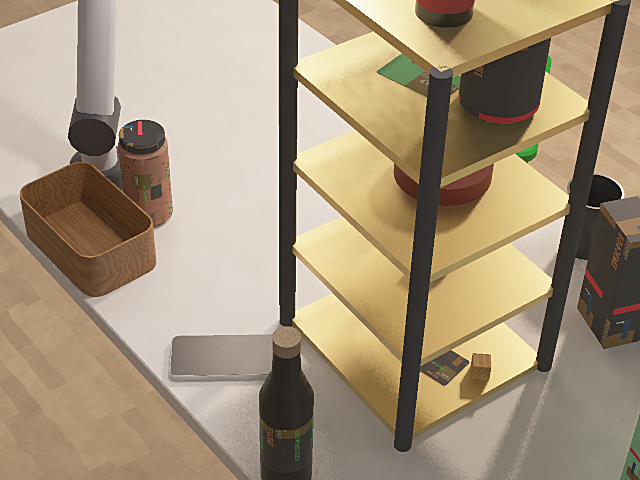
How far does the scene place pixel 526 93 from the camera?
1250 millimetres

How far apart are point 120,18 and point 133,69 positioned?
6.28 inches

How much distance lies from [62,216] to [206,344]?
33.3cm

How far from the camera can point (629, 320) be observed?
1572 millimetres

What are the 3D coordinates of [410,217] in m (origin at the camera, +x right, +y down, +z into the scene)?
(0.100, -0.025, 1.366)

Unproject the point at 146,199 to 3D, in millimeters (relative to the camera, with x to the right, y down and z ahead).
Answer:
(-240, -56, 1712)

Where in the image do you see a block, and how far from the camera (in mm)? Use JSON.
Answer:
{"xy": [480, 366], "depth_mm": 1524}

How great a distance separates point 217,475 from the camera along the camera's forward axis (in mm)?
2566

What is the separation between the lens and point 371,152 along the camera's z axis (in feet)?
4.757

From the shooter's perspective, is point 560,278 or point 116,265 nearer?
point 560,278

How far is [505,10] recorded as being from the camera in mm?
1195

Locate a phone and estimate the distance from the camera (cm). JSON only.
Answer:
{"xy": [220, 357], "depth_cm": 156.3}

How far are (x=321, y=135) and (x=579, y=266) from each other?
458mm

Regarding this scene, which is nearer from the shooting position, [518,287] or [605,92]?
[605,92]

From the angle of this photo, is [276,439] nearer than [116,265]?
Yes

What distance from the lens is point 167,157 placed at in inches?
66.83

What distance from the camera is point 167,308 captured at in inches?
64.41

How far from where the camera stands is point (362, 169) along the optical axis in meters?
1.426

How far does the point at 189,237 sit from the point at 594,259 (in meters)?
0.558
